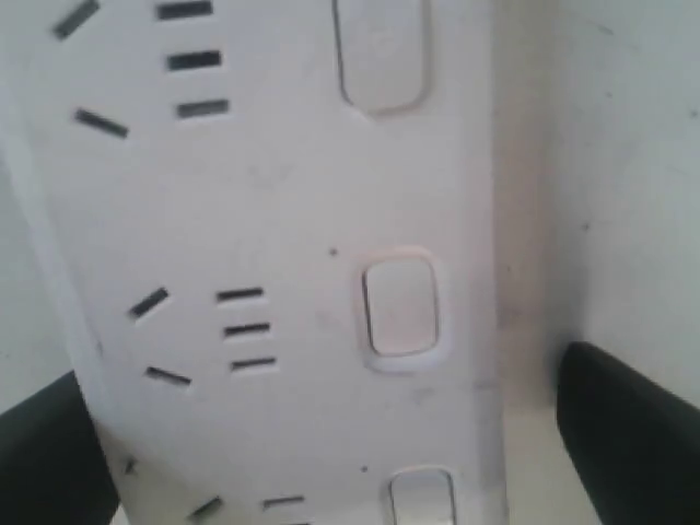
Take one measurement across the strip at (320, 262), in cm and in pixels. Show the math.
True size ~ 7.0 cm
Edges: (41, 262), (494, 262)
Size in pixels = 494 - 41 = 453 px
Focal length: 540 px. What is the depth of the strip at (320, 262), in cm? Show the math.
Distance from the camera = focal length * true size / size in pixels = 540 * 7.0 / 453 = 8.3 cm
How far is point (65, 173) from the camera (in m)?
0.078
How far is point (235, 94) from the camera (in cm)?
7.4
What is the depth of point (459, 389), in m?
0.092
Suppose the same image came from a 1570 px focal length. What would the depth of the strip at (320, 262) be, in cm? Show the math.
Distance from the camera = focal length * true size / size in pixels = 1570 * 7.0 / 453 = 24.3 cm
